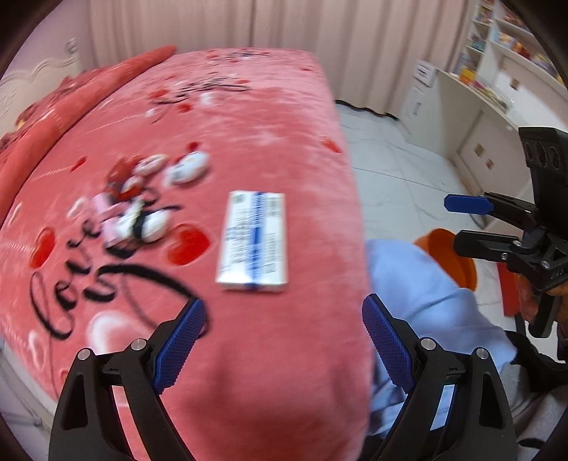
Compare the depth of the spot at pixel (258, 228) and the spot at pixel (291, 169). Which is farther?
The spot at pixel (291, 169).
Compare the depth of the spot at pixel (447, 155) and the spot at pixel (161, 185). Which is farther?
The spot at pixel (447, 155).
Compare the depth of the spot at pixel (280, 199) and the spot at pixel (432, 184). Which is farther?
The spot at pixel (432, 184).
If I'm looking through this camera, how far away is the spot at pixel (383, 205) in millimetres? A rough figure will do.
I'd estimate 1013 millimeters.
